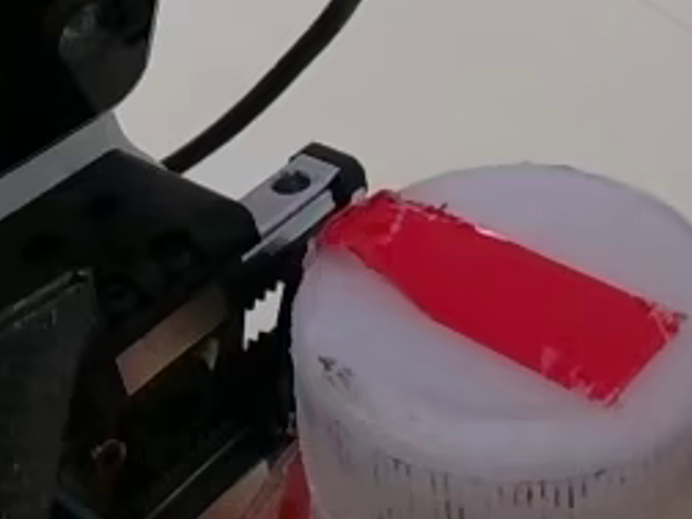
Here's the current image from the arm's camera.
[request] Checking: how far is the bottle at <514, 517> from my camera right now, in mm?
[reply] Roughly 84 mm
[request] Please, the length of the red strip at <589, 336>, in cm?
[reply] Roughly 3.1 cm
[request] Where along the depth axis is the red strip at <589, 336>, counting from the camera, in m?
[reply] Roughly 0.089 m
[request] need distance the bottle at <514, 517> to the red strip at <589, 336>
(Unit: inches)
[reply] Roughly 0.6 in
